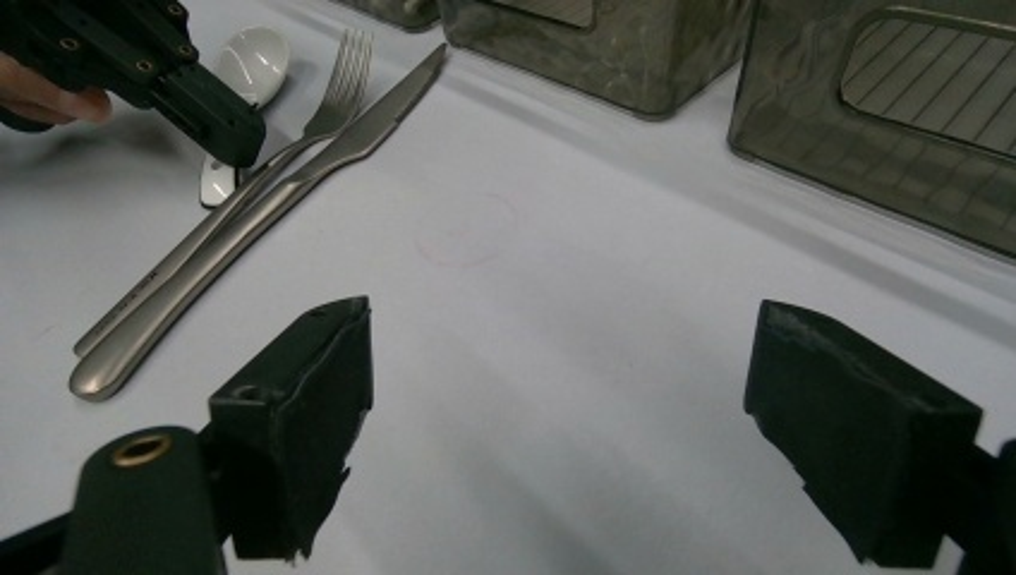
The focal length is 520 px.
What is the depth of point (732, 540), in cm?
11.9
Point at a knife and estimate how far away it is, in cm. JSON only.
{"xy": [104, 370], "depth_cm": 17.4}
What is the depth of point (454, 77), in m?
0.27
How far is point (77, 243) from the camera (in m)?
0.23
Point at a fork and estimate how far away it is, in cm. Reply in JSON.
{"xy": [334, 116], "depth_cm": 25.8}
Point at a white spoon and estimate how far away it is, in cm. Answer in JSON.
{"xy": [252, 65], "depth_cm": 28.4}
